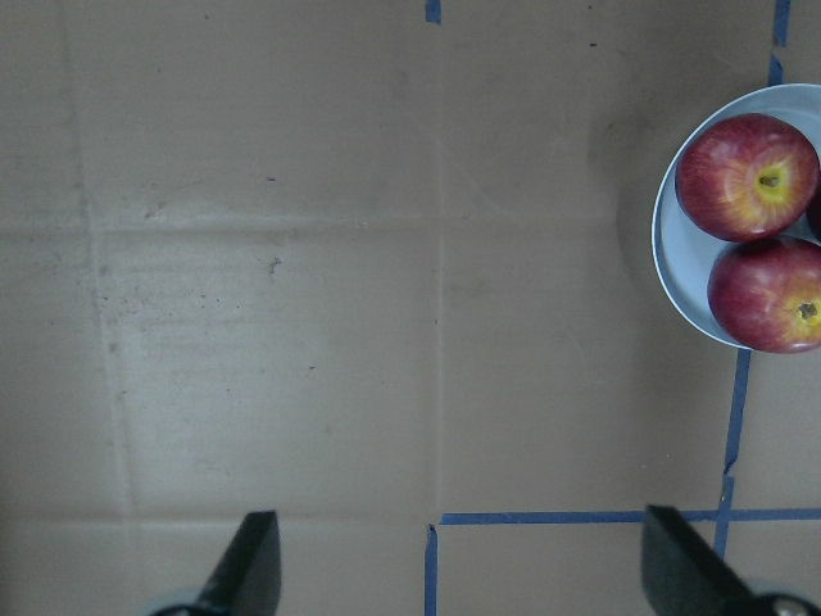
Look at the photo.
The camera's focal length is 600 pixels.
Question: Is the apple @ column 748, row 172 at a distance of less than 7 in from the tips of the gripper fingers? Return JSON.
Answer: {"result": false}

